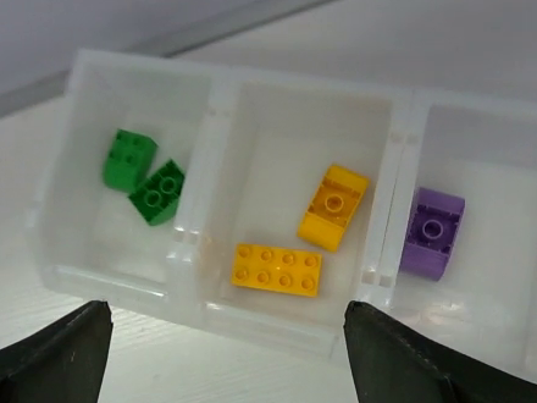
Input: If you crop this photo from the bottom edge upward, is the green brick at column 129, row 158 the last of the two to be cut away, compared with the orange-yellow brick at column 263, row 268?
Output: Yes
Input: For the green brick at column 129, row 158 to have a smaller x coordinate than the orange-yellow brick at column 263, row 268, which way must the x-axis increase across the image: left or right?
Output: Right
Input: To check whether a tray fits between them, you run a ruler from the purple brick at column 437, row 210 toward the orange-yellow brick at column 263, row 268. Which way in the picture does it point, right or left?
Output: Left
Input: Suppose a sheet of paper hides the photo's right half. Would most of the green brick at column 129, row 158 be hidden?
Output: No
Input: Does the right side of the frame lie nearer to the purple brick at column 437, row 210 than the left side does?
Output: Yes
